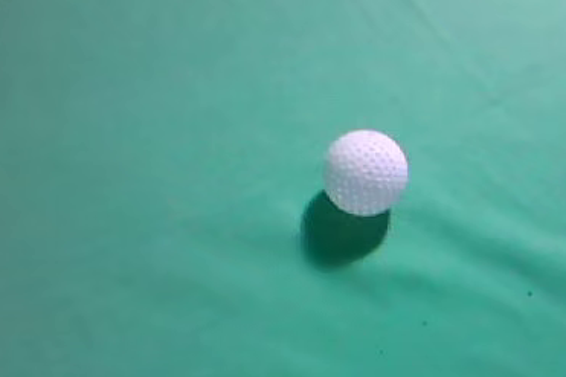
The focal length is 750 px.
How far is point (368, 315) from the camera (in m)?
0.341
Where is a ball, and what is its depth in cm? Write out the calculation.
Pixel: (365, 159)
Edges: (366, 130), (366, 215)
Apparent size = 215 - 130 = 85 px
Real size ≈ 3.9 cm
Distance = focal length · real size / apparent size = 750 · 3.9 / 85 = 34.4 cm
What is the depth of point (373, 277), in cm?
35.0
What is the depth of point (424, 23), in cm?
43.2
